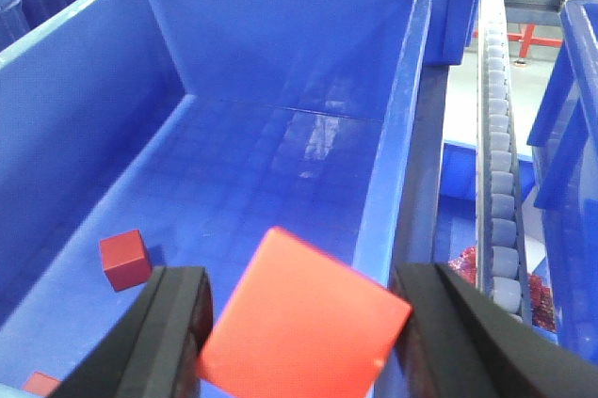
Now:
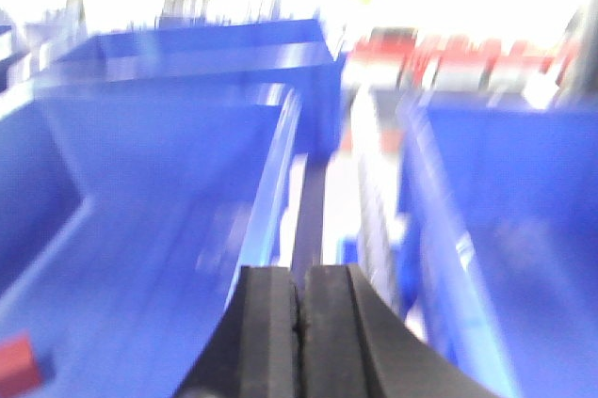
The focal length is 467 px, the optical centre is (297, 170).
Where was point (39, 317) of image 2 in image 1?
[147, 208]
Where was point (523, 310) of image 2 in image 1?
out of view
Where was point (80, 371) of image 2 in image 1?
hidden
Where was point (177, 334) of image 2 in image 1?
hidden
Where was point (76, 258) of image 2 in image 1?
[180, 150]
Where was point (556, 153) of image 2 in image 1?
out of view
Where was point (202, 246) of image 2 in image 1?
[304, 152]
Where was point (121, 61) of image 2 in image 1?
out of view
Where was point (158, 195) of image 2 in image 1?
[260, 90]
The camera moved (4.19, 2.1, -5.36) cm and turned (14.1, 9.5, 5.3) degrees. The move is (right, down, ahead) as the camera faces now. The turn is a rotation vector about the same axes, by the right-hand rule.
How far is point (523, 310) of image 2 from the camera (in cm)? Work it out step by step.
In image 1: out of view, so can't triangulate
Estimated depth ≈ 50.4 cm
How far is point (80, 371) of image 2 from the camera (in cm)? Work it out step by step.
In image 1: hidden, so can't triangulate
Estimated depth ≈ 43.2 cm
